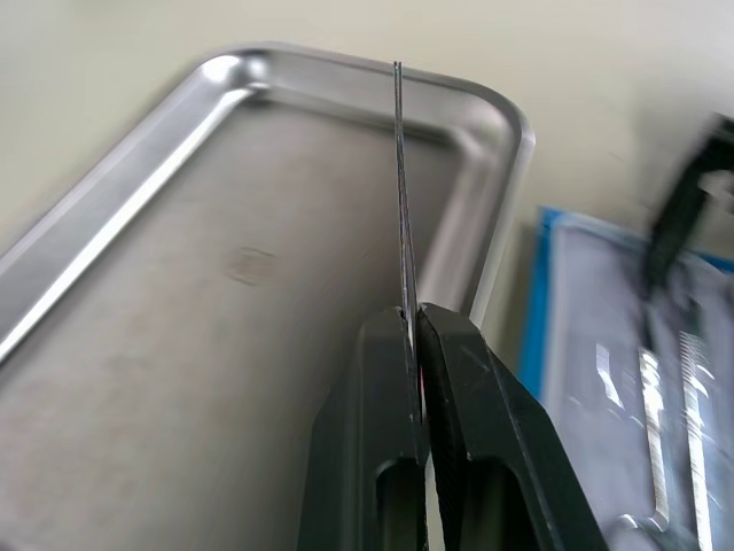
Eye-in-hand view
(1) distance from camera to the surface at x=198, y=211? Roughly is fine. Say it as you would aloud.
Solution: twenty-four centimetres
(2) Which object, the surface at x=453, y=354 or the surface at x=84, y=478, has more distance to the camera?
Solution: the surface at x=84, y=478
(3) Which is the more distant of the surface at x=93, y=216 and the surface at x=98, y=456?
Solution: the surface at x=93, y=216
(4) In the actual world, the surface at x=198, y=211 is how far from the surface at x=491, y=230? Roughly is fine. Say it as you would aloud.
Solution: fifteen centimetres
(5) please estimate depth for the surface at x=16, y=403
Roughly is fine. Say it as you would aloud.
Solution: nineteen centimetres
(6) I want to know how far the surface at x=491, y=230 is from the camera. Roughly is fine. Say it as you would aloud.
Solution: twenty-two centimetres
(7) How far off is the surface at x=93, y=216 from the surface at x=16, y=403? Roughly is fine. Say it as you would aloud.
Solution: ten centimetres
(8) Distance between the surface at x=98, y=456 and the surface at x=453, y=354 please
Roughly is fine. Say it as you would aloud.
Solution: seventeen centimetres
